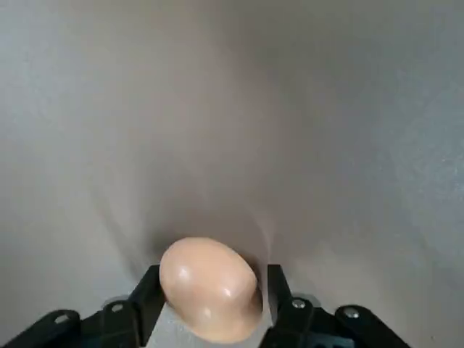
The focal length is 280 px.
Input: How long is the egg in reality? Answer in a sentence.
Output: It's about 5.9 centimeters long.
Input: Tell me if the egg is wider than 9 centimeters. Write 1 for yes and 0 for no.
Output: 0
